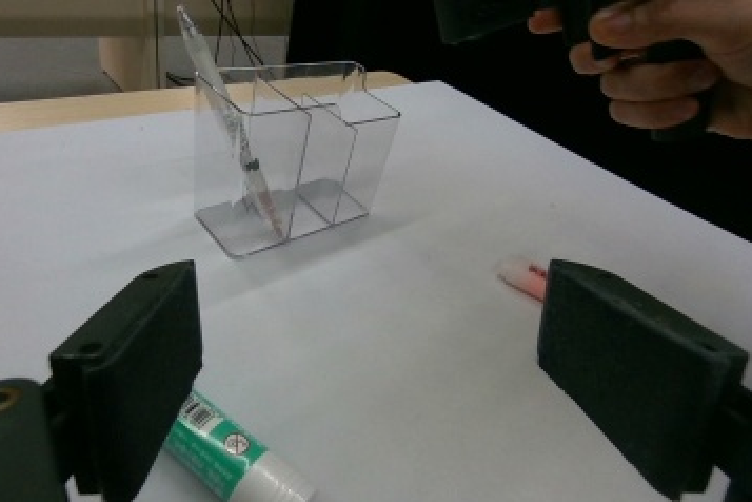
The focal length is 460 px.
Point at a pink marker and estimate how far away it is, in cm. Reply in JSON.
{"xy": [523, 275], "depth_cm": 32.7}
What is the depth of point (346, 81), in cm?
33.4
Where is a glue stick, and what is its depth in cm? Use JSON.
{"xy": [249, 477], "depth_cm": 17.0}
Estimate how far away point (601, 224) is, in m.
0.438
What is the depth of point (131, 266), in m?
0.272
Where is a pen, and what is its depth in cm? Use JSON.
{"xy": [196, 47], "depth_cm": 25.3}
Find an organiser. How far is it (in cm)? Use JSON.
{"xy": [295, 125], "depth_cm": 25.5}
